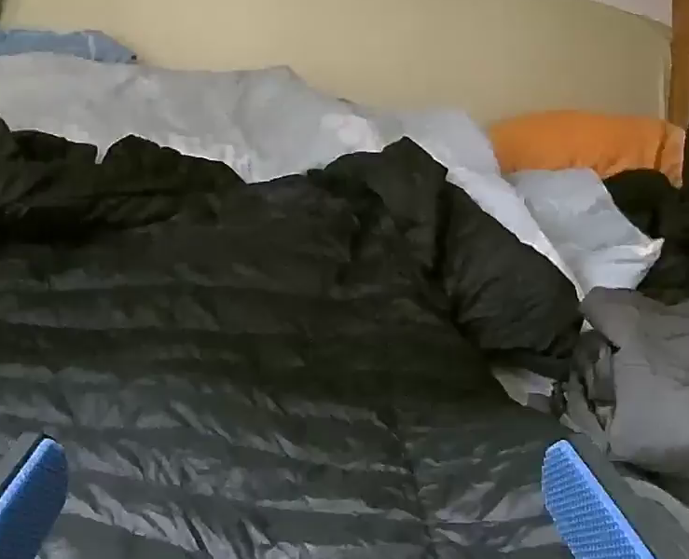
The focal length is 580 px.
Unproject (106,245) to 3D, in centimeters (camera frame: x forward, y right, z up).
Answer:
(49.2, -21.7, 3.1)

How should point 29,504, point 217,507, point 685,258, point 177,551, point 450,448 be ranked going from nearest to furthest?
point 29,504, point 177,551, point 217,507, point 450,448, point 685,258

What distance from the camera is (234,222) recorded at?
0.54m

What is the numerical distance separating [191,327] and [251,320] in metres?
0.05

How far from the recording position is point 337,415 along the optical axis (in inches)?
12.68

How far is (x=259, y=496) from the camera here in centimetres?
22.9

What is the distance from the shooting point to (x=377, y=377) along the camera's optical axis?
1.250ft

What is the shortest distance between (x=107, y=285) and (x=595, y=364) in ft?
1.24

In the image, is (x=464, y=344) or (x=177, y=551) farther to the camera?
(x=464, y=344)

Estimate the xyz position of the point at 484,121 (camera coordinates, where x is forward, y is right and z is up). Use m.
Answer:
(1.049, 0.270, 0.300)

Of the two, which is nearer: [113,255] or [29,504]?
[29,504]

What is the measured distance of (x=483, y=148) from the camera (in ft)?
2.54

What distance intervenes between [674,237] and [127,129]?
2.155 feet

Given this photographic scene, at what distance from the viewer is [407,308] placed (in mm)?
461

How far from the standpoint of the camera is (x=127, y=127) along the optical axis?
653 mm

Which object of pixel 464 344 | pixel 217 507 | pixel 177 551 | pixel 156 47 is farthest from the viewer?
pixel 156 47

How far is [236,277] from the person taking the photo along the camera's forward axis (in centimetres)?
46.8

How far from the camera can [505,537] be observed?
21.9cm

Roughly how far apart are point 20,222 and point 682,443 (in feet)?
1.72

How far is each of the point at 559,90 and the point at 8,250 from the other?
1011 mm

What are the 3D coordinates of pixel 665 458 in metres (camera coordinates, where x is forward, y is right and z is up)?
(0.229, 0.151, -0.083)

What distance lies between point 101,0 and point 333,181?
28.26 inches

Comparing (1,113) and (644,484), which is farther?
(1,113)
